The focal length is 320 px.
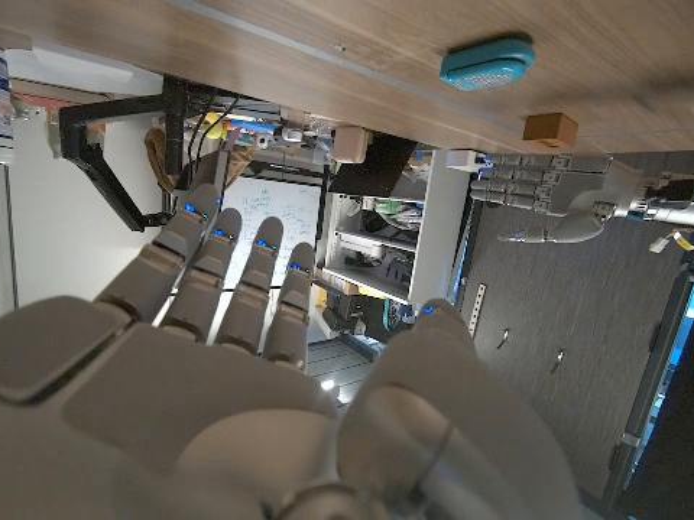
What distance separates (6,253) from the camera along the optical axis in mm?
1541

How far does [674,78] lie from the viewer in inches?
17.86

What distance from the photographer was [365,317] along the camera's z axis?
2890 millimetres

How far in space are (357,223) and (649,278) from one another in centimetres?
173.7

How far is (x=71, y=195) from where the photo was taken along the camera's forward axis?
1809 mm

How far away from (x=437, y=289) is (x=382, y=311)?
0.476 metres

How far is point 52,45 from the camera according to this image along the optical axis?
426 mm

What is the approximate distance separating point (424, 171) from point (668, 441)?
5.864 ft

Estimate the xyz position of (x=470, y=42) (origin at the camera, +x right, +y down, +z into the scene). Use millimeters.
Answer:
(129, -218, 380)

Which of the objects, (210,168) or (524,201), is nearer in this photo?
(524,201)

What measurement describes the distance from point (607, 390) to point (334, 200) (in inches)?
80.23

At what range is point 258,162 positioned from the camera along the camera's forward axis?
7.152ft

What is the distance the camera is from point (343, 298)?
2836 mm

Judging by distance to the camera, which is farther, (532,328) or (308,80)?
(532,328)

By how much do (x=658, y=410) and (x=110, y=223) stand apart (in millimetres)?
3287

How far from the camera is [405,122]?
2.453 ft

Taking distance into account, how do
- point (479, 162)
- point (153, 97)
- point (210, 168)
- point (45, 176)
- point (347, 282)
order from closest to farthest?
1. point (153, 97)
2. point (210, 168)
3. point (479, 162)
4. point (45, 176)
5. point (347, 282)

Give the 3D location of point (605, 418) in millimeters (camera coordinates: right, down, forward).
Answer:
(1361, 793, 1970)

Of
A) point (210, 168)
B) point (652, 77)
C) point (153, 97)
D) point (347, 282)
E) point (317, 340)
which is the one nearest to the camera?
point (652, 77)

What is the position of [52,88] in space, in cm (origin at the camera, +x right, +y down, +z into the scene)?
(-81.1, -44.0, 77.3)

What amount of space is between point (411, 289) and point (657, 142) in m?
1.564

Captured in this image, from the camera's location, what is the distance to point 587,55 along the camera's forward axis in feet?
1.325

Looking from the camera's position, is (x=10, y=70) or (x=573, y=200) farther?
(x=10, y=70)
